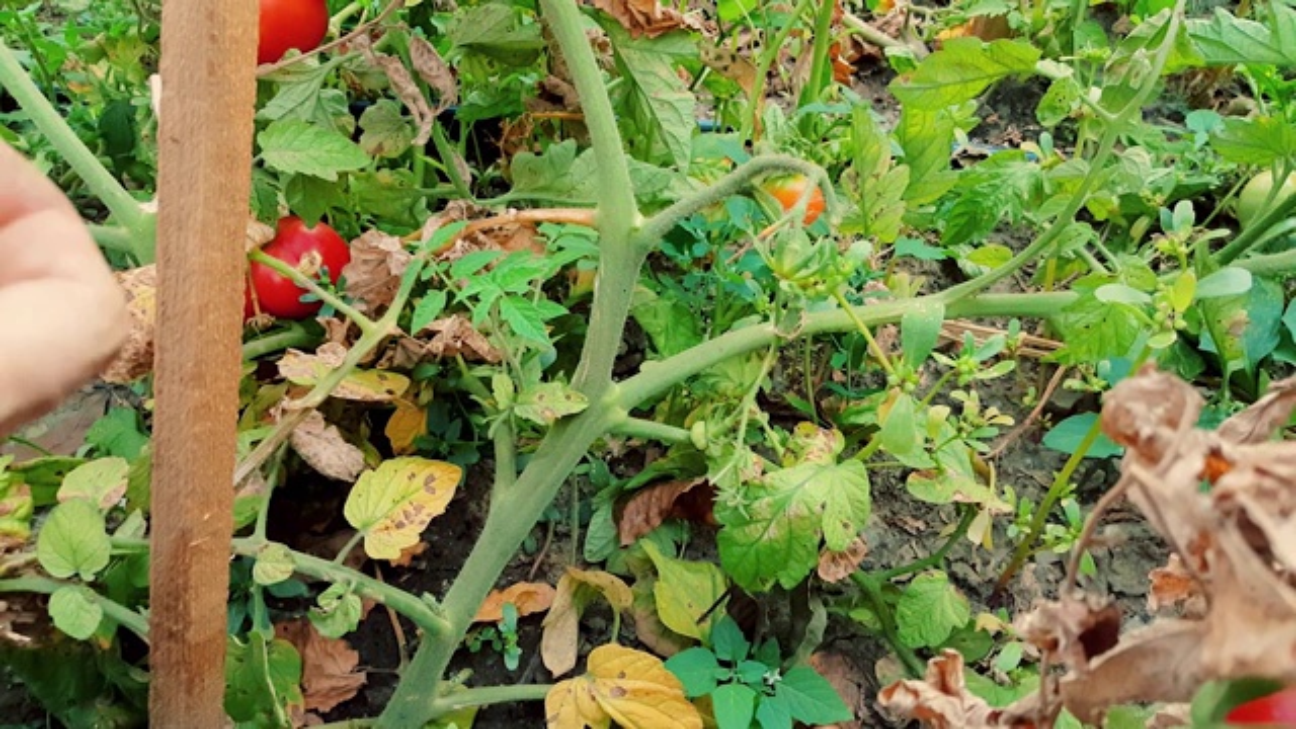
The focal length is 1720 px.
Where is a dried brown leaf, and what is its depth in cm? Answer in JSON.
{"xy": [138, 327], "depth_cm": 75.9}
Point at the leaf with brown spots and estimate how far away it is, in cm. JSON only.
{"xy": [399, 503], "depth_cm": 78.0}
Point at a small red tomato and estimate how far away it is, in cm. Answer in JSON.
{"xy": [302, 258], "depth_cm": 86.1}
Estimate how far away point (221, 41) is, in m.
0.616
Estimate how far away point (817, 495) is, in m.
0.766
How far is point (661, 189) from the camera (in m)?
0.852
